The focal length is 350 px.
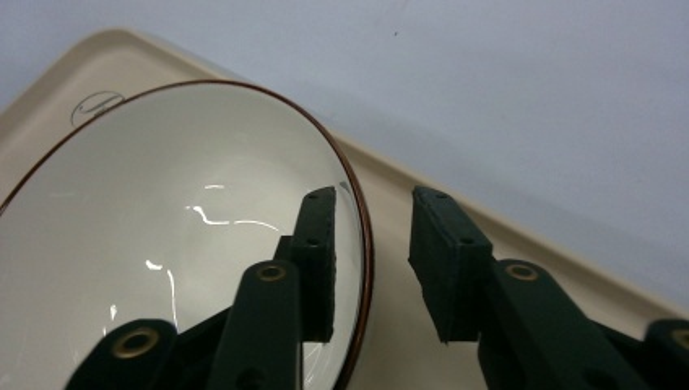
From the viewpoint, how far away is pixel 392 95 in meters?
0.167

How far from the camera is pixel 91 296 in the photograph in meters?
0.103

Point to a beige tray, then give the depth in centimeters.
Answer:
(104, 49), 22.3 centimeters

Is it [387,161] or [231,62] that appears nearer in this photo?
[387,161]

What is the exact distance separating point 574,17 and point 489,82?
0.053 metres

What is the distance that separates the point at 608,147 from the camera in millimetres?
136

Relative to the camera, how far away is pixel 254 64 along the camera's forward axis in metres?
0.195

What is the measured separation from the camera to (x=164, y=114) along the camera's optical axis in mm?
98

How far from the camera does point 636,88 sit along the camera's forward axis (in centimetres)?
14.3

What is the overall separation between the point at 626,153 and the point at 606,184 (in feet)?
0.051

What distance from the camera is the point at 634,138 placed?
0.443 ft

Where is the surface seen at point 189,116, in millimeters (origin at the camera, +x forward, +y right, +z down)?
(99, -43, -23)

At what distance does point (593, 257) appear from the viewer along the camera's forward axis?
0.121 meters

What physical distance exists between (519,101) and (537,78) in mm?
15

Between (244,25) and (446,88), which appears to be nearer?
(446,88)

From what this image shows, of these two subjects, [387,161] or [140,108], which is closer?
[140,108]

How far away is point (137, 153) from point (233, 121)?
0.100 ft

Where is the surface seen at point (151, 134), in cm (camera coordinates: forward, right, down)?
(10.0, -5.5, -1.8)
